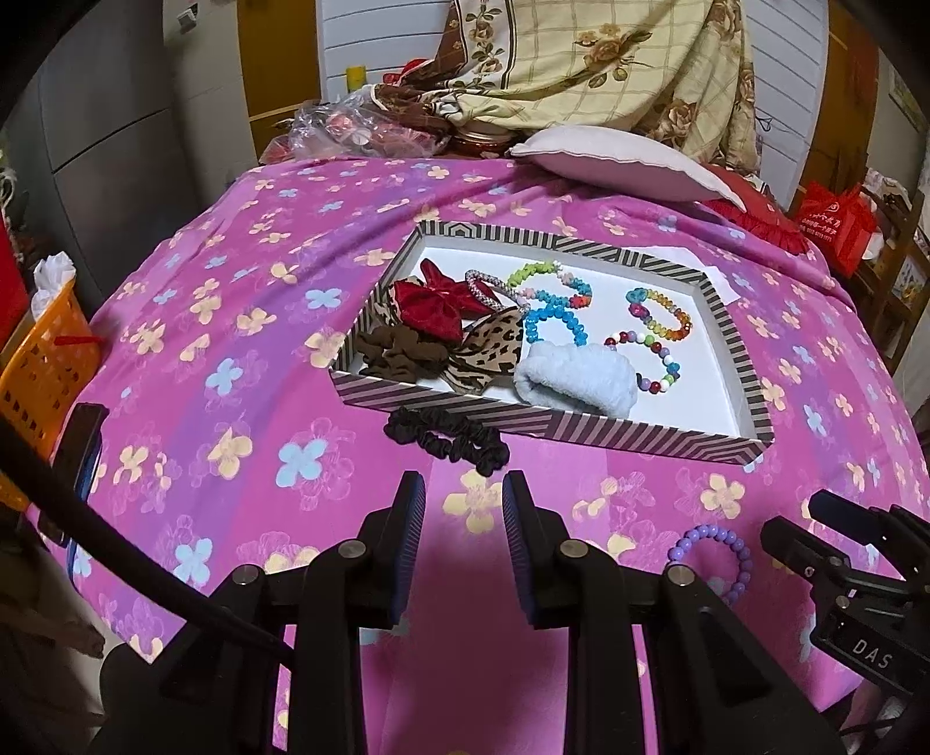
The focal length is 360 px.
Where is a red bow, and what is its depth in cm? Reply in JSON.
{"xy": [434, 308], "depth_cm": 26.1}
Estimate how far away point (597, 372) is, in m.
0.216
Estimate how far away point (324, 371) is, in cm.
26.9
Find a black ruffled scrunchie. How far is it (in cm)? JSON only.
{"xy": [479, 444], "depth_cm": 22.3}
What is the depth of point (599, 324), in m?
0.309
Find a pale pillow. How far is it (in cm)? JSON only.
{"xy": [621, 161], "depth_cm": 42.7}
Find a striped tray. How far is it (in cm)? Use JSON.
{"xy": [379, 394], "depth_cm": 23.0}
